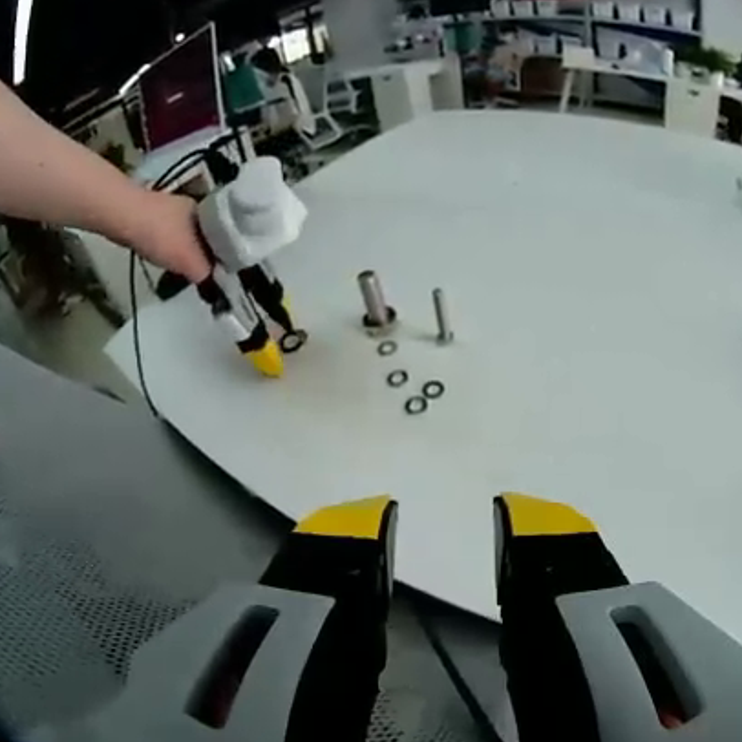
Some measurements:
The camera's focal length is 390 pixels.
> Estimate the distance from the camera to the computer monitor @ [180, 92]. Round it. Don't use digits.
Sixty centimetres.
